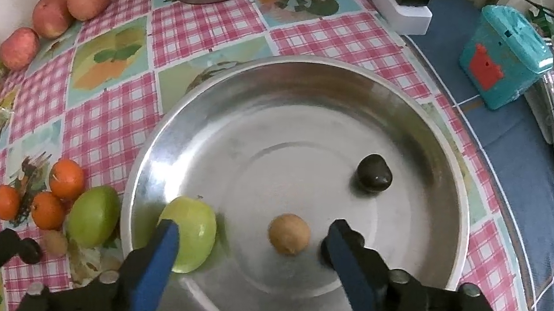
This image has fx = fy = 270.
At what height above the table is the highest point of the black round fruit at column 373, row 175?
Measured up from the table, the highest point of the black round fruit at column 373, row 175 is at 1.9 centimeters.

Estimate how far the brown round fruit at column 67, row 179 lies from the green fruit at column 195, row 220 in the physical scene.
The direct distance between the green fruit at column 195, row 220 and the brown round fruit at column 67, row 179 works out to 13.2 centimeters.

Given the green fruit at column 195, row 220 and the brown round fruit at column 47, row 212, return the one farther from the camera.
Between the green fruit at column 195, row 220 and the brown round fruit at column 47, row 212, the greater distance from the camera belongs to the brown round fruit.

